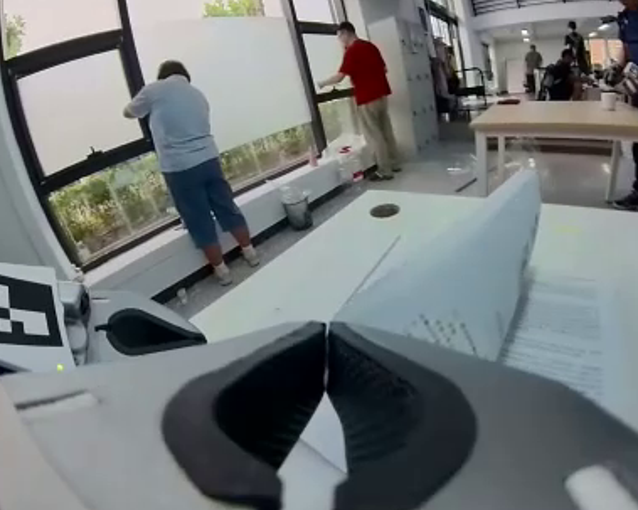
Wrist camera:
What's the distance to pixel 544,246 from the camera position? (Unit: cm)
Roughly 26.1 cm.
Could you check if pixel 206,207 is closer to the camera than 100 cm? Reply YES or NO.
NO.
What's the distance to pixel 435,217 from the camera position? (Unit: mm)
The depth is 401 mm.
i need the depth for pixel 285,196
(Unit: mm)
Estimated at 2110 mm.
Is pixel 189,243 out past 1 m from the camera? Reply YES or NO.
YES.
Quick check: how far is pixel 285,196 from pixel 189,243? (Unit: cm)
About 85.9 cm apart.
